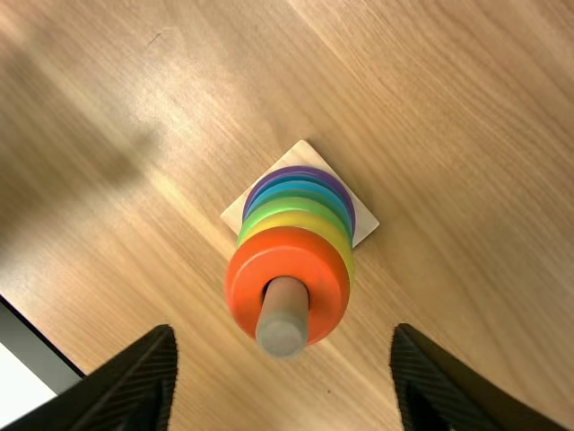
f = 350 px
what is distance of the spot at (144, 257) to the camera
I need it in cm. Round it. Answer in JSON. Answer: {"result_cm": 29}
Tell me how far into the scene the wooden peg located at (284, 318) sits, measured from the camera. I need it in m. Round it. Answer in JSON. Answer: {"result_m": 0.09}
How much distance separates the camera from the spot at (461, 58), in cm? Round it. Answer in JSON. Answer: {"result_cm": 24}
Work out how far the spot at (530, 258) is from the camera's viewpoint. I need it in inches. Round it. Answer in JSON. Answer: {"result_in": 11}
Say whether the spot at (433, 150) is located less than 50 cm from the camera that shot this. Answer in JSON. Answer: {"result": true}
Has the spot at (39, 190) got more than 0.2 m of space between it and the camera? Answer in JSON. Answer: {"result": true}
